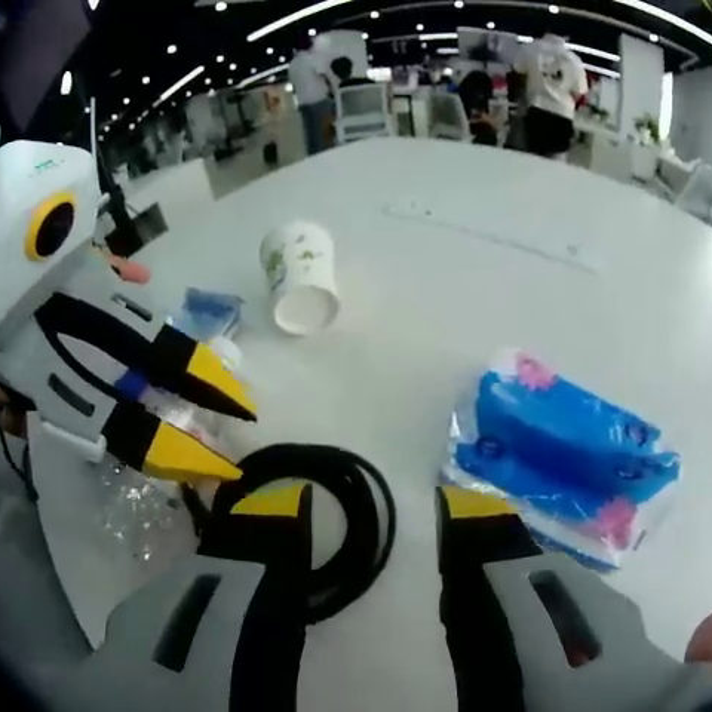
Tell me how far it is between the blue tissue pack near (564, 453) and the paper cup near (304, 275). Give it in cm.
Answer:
~21.0 cm
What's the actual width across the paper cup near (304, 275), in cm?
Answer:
Roughly 5.3 cm.
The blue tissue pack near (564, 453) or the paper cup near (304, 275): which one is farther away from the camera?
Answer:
The paper cup is more distant.
